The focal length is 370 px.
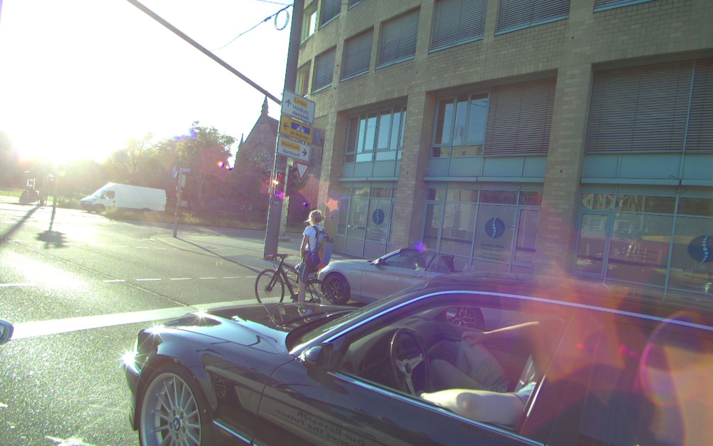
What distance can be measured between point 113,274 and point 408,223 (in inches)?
389

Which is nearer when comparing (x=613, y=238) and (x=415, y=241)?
(x=613, y=238)

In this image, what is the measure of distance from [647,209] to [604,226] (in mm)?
3184

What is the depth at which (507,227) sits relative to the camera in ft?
41.4

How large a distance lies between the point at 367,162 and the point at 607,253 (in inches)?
405

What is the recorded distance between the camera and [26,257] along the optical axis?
8.17 meters

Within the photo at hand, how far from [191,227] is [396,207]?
2026cm

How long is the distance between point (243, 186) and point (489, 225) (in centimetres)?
4752

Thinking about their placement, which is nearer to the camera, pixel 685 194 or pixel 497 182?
pixel 685 194

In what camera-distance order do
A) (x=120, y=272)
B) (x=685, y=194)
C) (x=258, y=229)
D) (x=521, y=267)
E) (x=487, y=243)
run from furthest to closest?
1. (x=258, y=229)
2. (x=487, y=243)
3. (x=521, y=267)
4. (x=685, y=194)
5. (x=120, y=272)

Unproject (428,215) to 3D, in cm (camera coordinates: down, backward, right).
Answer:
(-69, -1475, 282)

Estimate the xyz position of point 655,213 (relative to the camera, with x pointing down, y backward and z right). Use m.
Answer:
(-0.52, -10.15, 8.25)

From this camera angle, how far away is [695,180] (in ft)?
31.4

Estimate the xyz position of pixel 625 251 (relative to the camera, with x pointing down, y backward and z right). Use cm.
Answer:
(51, -1059, 773)

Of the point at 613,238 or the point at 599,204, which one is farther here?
the point at 599,204

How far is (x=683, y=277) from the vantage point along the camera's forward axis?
9824 mm

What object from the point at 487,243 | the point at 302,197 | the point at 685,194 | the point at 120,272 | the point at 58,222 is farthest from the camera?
the point at 302,197

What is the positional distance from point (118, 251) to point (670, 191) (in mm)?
16173

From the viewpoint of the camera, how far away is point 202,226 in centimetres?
3102

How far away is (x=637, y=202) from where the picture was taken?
466 inches

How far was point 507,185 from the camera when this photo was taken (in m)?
12.7

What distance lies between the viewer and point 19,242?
1009cm

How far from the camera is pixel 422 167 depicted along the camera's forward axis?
47.5 feet
